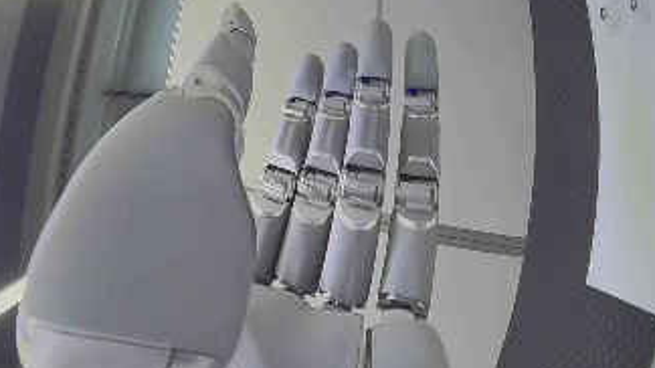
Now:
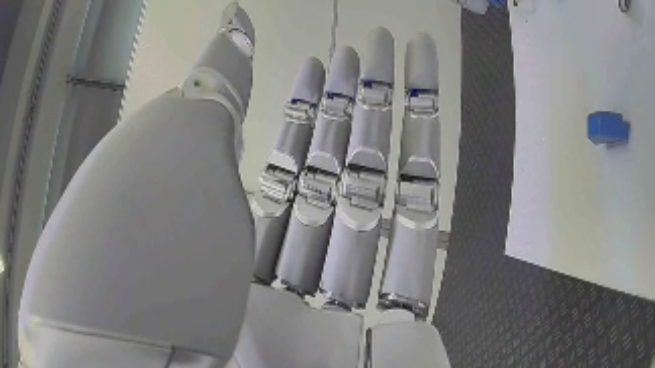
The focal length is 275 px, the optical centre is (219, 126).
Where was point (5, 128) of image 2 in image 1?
[45, 144]
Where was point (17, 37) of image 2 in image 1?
[53, 54]
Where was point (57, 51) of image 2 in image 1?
[94, 65]
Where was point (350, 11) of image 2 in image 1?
[394, 5]
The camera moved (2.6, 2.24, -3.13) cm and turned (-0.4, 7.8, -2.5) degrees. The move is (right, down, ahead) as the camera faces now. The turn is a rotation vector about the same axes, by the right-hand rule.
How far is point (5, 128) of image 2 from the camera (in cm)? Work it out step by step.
In image 1: (45, 144)
Lens distortion: too large to triangulate
Estimated depth ≈ 165.9 cm
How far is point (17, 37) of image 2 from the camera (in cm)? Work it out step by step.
In image 1: (53, 54)
Lens distortion: too large to triangulate
Estimated depth ≈ 175.3 cm
